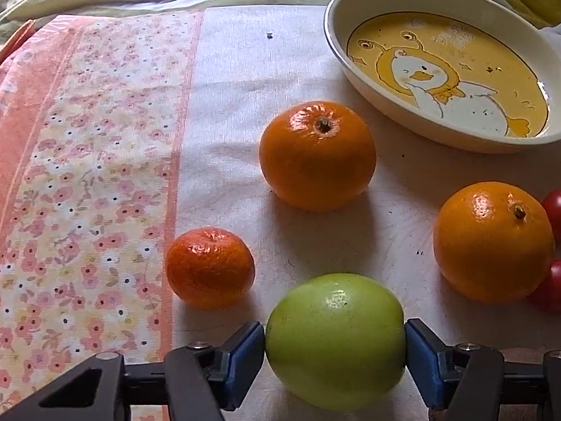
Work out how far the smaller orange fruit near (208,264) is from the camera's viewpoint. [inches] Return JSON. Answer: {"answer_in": 7}
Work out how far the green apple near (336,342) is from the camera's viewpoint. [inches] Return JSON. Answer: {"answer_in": 5}
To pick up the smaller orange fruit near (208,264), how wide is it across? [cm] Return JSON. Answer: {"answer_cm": 4}
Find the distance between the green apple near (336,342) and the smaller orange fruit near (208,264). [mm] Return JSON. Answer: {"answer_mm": 66}
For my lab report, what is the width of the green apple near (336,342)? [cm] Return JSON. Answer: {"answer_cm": 5}
